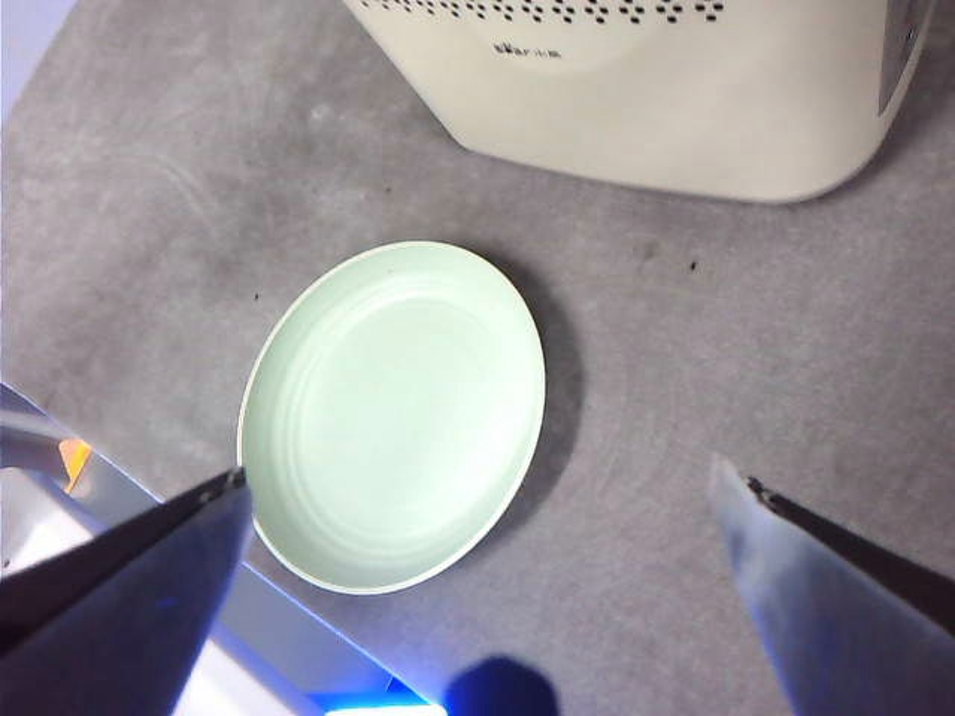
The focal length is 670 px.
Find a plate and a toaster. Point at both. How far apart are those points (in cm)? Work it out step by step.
Plate: at (393, 413), depth ~ 39.3 cm
Toaster: at (754, 100), depth ~ 25.5 cm
Offset in the image plane ~ 20.4 cm
Depth offset = 39.3 - 25.5 = 13.8 cm
Straight-line distance = sqrt(offset in the image plane**2 + depth offset**2) = sqrt(20.4**2 + 13.8**2) = 24.6 cm
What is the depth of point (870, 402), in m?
0.292
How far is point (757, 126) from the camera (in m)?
0.270
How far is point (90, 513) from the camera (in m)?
0.492
